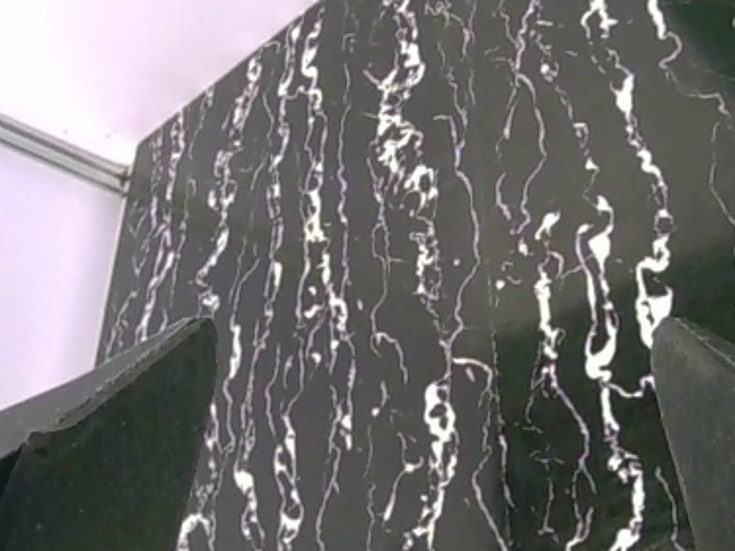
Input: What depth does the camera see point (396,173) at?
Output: Point (396,173) sits about 25.9in away.
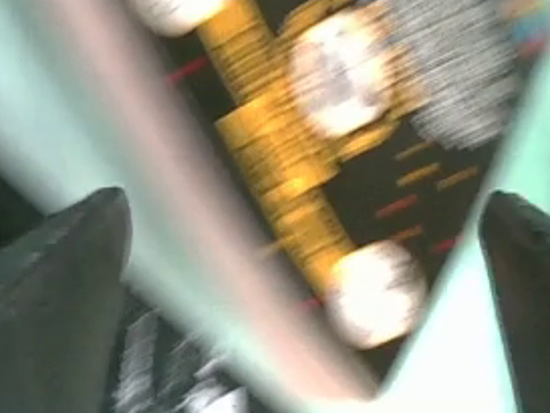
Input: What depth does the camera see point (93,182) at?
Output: Point (93,182) sits about 7.9in away.
